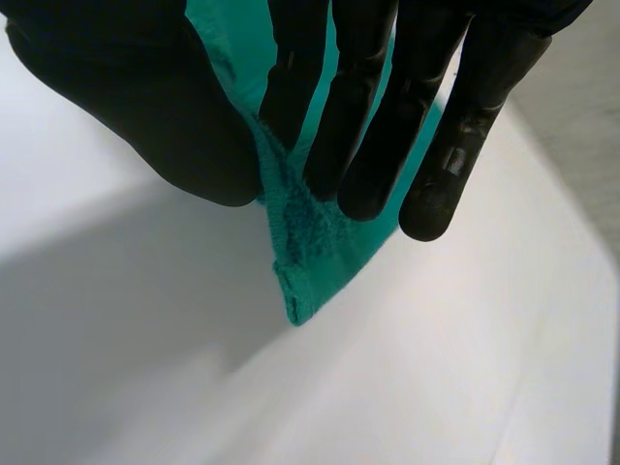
> farther from camera: the spot at (592, 223) or the spot at (501, 246)?
the spot at (592, 223)
> Distance from camera to the spot at (559, 51): does it exceed 9.3 in?
yes
> i need the depth for the spot at (605, 245)
24.0 in
> Can you tell how far the spot at (585, 151) is from the camera?
22.8 in
> I'd like the distance from the camera to the spot at (517, 238).
19.4 in
> distance from camera to the spot at (609, 278)?
22.9 in
